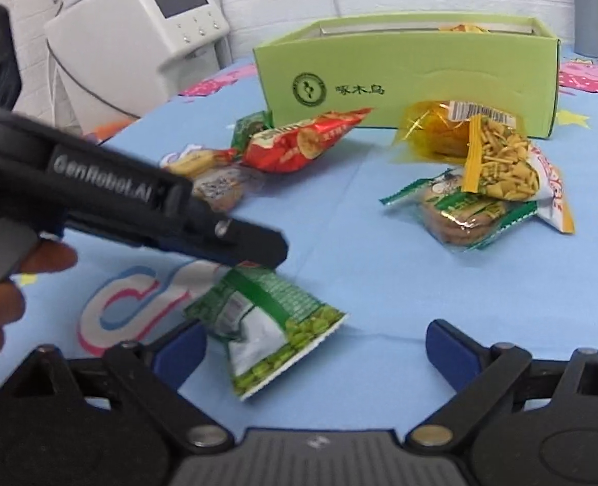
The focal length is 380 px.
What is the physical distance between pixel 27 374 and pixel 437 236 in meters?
0.203

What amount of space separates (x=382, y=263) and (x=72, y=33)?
0.984m

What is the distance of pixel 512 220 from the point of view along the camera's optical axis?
19.3 cm

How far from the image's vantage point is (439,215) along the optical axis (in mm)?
202

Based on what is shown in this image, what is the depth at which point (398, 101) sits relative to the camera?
12.44 inches

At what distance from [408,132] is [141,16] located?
682 millimetres

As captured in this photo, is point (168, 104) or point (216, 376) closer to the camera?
point (216, 376)

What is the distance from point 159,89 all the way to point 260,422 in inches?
31.36

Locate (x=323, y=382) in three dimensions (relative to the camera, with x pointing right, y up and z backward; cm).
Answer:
(1.0, -6.1, -16.0)

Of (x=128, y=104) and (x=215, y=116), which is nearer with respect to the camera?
(x=215, y=116)

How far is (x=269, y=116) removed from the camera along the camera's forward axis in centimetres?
35.5

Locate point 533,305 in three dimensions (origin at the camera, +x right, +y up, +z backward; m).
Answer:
(0.114, -0.031, -0.160)

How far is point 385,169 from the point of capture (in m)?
0.283

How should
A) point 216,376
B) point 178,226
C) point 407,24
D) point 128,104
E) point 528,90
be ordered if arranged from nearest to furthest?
point 178,226 → point 216,376 → point 528,90 → point 407,24 → point 128,104

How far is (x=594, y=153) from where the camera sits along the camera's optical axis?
24.5 cm

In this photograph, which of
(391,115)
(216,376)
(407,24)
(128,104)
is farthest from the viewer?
(128,104)

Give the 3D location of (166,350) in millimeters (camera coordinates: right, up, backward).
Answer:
(-38, -31, -101)

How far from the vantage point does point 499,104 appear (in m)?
0.273

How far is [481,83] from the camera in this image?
270 millimetres

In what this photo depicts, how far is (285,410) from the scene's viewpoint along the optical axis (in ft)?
0.499

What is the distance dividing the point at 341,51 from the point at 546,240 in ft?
0.766

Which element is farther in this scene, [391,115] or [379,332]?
[391,115]

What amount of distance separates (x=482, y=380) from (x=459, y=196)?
6.09 inches
